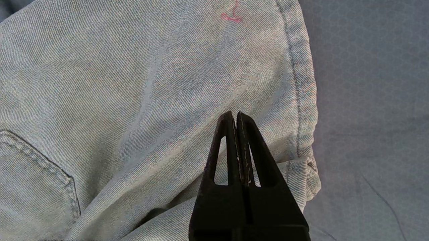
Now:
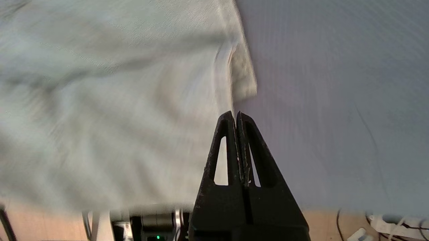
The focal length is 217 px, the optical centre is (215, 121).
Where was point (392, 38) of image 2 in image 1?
[395, 93]
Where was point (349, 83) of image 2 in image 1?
[350, 155]
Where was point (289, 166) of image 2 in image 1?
out of view
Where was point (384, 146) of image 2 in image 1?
[408, 217]
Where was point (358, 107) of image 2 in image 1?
[367, 181]
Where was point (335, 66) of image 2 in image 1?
[329, 140]
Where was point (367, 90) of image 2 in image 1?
[374, 159]
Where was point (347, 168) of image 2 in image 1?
out of view
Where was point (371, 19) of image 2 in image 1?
[364, 75]
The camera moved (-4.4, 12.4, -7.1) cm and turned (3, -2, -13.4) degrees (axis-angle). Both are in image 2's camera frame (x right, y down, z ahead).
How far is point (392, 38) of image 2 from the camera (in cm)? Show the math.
In image 1: (395, 93)
Lens distortion: small
Corrected for the turn = (395, 93) rotated by (-3, 2, 13.4) degrees = (408, 148)
Shift in y = 148 - 38 = 110 px
Pixels from centre = 148 - 121 = 27 px
Depth = (focal length · move down - pixels from centre · move ahead) / shift = (217 · 12.4 - 27 · (-7.1)) / 110 = (2690.8 - (-191.7)) / 110 = 2882.5 / 110 = 26.2 cm
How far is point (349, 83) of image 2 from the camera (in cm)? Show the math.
In image 1: (350, 155)
Lens distortion: small
Corrected for the turn = (350, 155) rotated by (-3, 2, 13.4) degrees = (349, 200)
Shift in y = 200 - 83 = 117 px
Pixels from centre = 200 - 121 = 79 px
Depth = (focal length · move down - pixels from centre · move ahead) / shift = (217 · 12.4 - 79 · (-7.1)) / 117 = (2690.8 - (-560.9)) / 117 = 3251.7 / 117 = 27.8 cm
